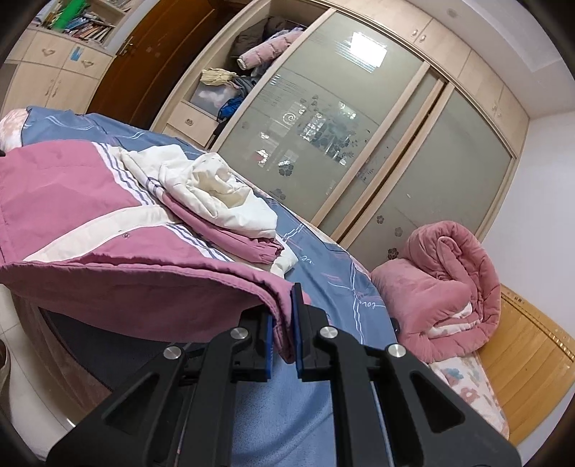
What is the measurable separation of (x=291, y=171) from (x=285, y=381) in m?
1.16

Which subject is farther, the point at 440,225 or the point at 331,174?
the point at 331,174

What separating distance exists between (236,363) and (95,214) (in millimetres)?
301

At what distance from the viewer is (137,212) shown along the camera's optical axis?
11.61 inches

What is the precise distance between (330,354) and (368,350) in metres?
0.01

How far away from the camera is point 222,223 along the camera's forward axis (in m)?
0.38

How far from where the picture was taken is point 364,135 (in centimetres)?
113.9

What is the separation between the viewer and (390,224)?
1220 mm

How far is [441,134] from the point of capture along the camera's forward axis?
40.92 inches

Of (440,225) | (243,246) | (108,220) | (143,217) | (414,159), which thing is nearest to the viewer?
(108,220)

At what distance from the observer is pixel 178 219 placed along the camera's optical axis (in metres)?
0.38

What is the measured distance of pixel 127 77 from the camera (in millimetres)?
1250

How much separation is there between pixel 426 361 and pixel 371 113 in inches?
50.14

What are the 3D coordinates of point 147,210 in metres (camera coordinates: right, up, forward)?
(-0.231, 0.040, 0.320)

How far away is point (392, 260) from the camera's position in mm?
1017

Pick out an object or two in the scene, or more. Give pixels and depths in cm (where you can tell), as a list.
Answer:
- large pink jacket (72,187)
- wooden headboard (531,345)
- blue sheet (323,266)
- rolled pink blanket (442,287): 65.2 cm

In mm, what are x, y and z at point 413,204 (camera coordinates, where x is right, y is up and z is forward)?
(772, 182, 1171)

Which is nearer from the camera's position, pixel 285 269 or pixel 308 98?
pixel 285 269
